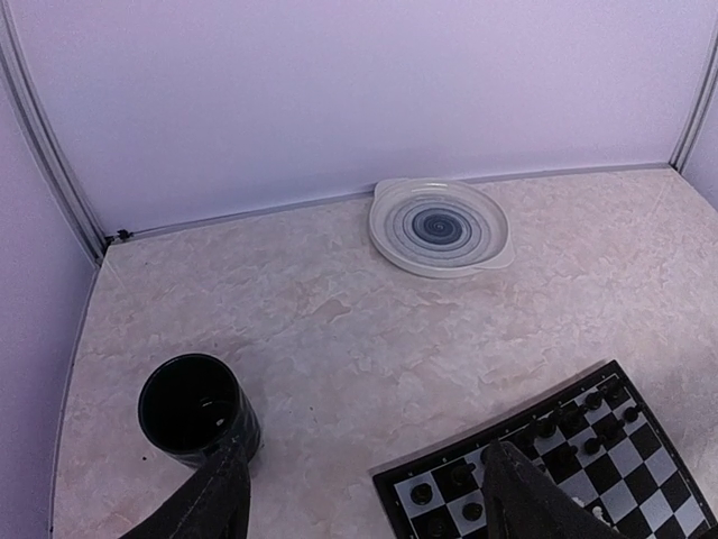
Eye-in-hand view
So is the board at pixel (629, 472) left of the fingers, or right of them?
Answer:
I'd say right.
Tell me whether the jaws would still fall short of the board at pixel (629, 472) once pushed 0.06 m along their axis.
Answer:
yep
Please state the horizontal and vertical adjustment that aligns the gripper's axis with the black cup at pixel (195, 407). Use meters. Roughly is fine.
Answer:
You'd move 0.15 m to the left and 0.17 m down.
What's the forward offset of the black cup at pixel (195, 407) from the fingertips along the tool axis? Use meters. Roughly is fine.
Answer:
Roughly 0.18 m.
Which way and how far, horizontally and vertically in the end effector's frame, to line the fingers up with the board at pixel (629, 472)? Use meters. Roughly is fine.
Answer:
Aligning the claw with the board at pixel (629, 472) in gripper coordinates takes 0.25 m to the right and 0.20 m down.
